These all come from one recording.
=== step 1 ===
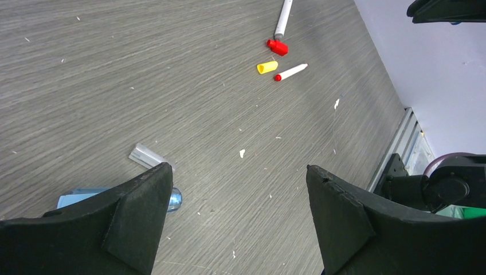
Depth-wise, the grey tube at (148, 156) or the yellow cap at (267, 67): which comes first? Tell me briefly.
Closer: the grey tube

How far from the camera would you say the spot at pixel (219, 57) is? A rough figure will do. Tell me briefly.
Estimated at 29 cm.

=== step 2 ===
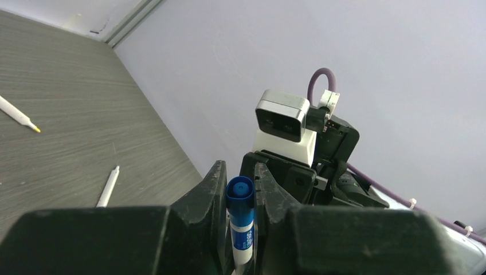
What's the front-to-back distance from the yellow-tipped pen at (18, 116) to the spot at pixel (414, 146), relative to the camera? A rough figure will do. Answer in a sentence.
It's 28 cm deeper.

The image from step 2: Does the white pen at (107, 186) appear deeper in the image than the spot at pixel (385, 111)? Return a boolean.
False

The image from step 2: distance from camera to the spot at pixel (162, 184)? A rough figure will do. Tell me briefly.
54 cm from the camera.

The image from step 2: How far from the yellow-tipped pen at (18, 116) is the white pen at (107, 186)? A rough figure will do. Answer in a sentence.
It comes to 16 cm.

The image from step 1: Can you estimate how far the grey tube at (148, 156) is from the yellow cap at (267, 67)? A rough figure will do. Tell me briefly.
Roughly 19 cm.

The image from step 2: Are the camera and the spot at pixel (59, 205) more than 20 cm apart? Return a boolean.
True

